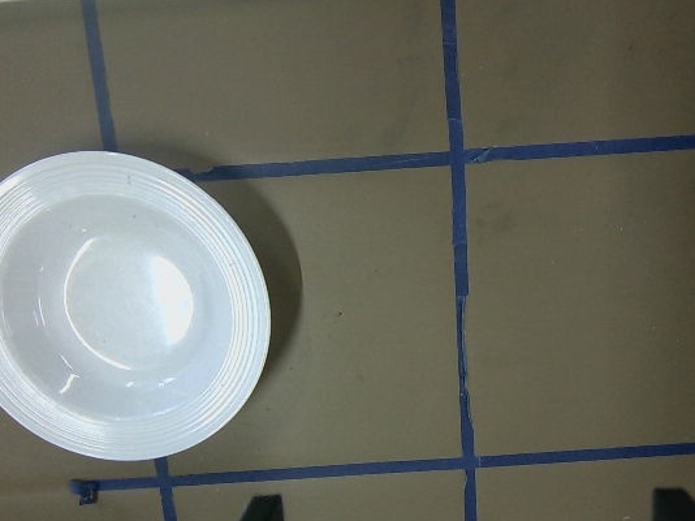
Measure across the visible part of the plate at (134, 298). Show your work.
Real size ≈ 21.9 cm
Edges: (135, 158), (135, 459)
Apparent size = 459 - 158 = 301 px
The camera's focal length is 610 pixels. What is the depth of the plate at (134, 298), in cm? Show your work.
Depth = focal length · real size / apparent size = 610 · 21.9 / 301 = 44.4 cm
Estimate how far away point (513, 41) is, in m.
0.42
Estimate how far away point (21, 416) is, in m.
0.44
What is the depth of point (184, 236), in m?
0.42
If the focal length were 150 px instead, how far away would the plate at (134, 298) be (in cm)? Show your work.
Depth = focal length · real size / apparent size = 150 · 21.9 / 301 = 10.9 cm
